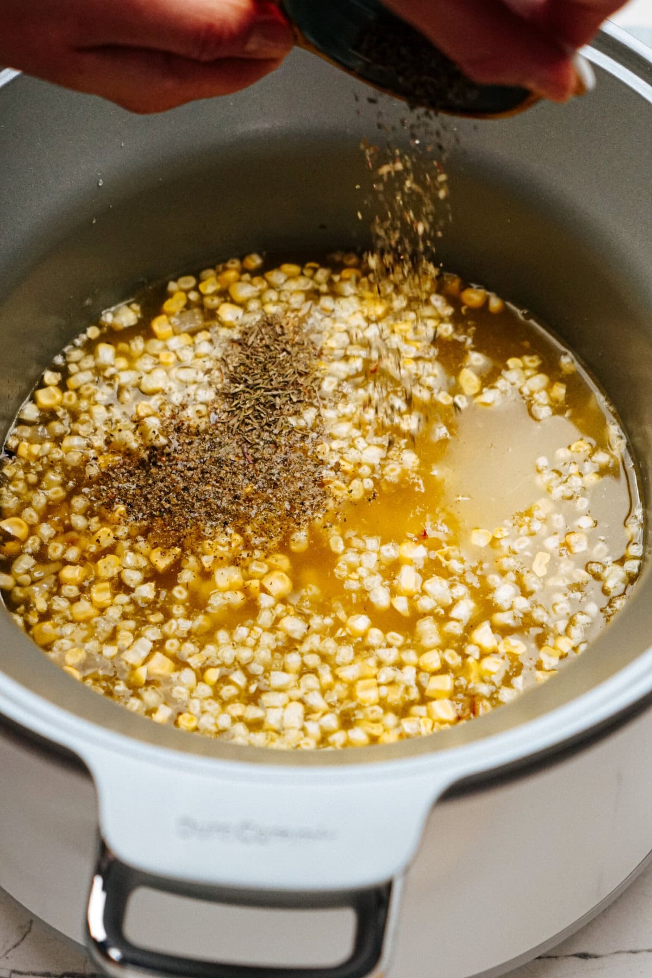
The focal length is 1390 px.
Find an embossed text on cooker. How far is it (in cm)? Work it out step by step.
Location: (251, 831)
Endpoints: (177, 827), (335, 837)
Apparent span = √((335 − 177)² + (837 − 827)²) = 158 px
True span ≈ 5.0 cm
Distance from the camera = focal length × true span / apparent span = 1390 × 5.0 / 158 = 44.0 cm
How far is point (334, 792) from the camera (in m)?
0.447
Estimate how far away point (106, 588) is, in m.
0.605
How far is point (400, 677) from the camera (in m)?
0.586
